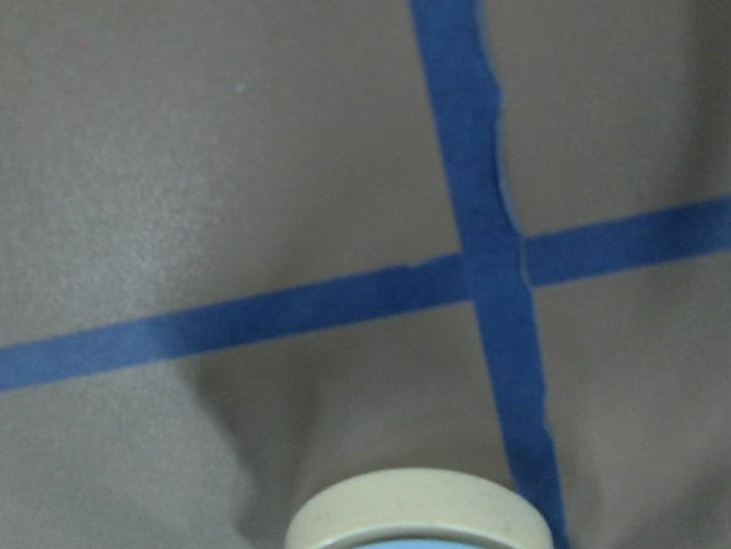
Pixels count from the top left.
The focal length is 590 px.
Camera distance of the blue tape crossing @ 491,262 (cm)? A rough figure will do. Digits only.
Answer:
11
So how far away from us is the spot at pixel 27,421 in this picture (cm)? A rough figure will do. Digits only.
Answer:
14
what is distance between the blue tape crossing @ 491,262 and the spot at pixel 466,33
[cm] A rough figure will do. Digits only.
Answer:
4
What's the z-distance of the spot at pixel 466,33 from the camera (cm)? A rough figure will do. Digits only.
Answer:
9
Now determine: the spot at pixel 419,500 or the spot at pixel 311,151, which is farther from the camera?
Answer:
spot at pixel 419,500
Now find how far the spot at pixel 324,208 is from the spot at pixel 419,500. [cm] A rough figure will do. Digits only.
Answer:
7
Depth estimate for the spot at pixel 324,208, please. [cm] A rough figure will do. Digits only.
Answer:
11
